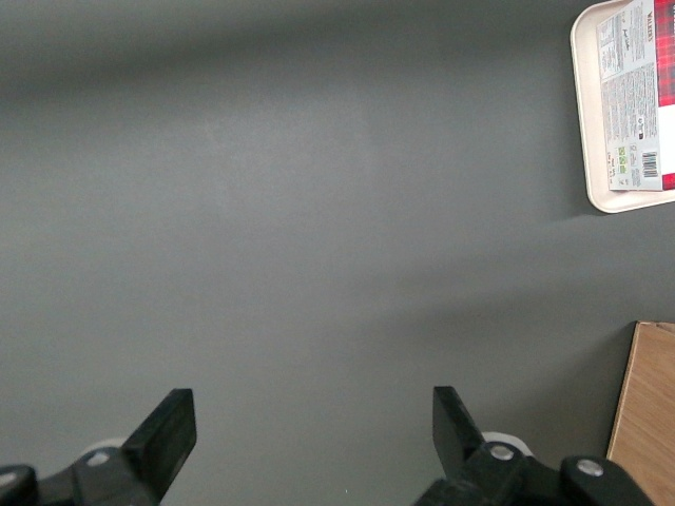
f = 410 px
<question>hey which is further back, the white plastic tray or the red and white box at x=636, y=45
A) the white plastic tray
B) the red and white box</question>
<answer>A</answer>
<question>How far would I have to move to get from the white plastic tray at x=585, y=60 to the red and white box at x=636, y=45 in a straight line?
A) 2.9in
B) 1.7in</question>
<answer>A</answer>
